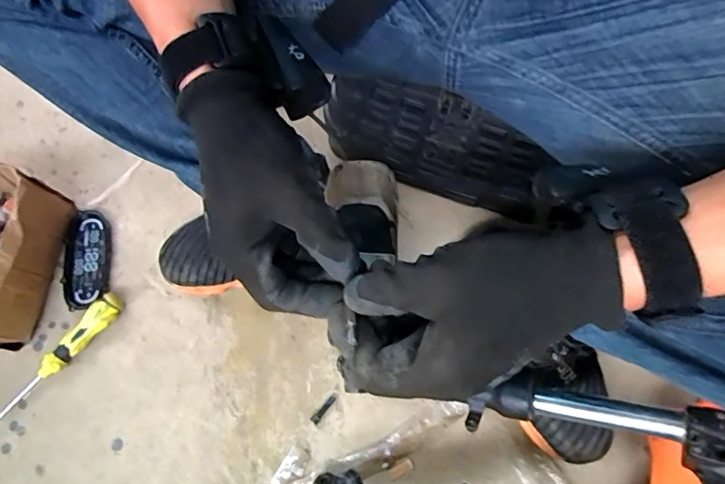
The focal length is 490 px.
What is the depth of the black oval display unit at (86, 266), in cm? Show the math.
Opposite edges: (92, 209), (82, 310)
Actual span ≈ 13.0 cm
Apparent span = sqrt((92 - 82)^2 + (310 - 209)^2) = 101 px
Depth = focal length * actual span / apparent span = 490 * 13.0 / 101 = 63.1 cm
